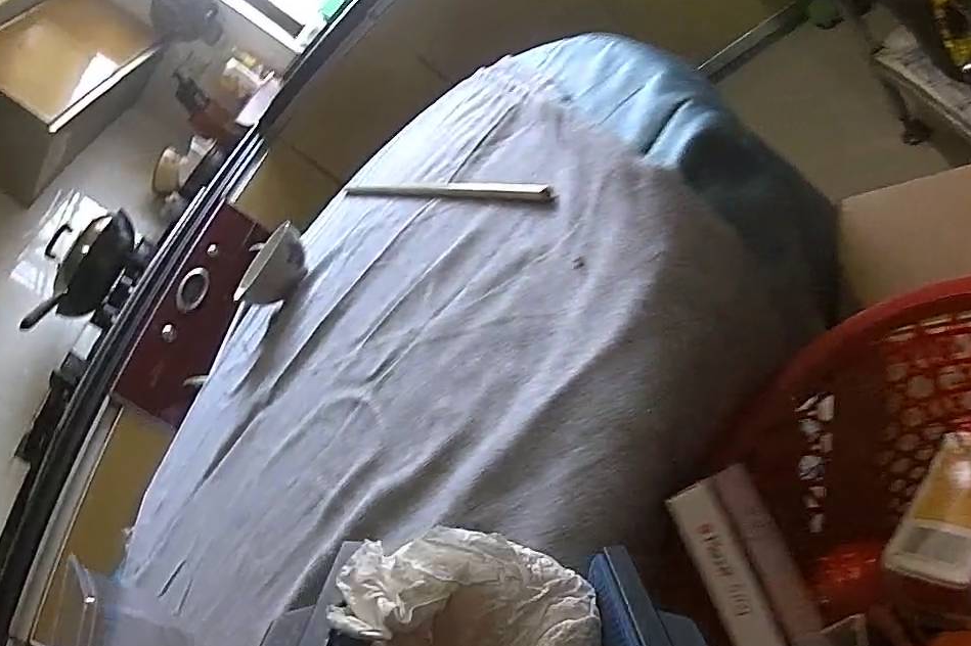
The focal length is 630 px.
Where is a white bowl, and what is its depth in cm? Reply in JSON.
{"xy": [273, 274], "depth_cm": 71.0}
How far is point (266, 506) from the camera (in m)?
0.461
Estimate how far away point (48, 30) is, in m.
1.378
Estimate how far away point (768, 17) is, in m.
1.247
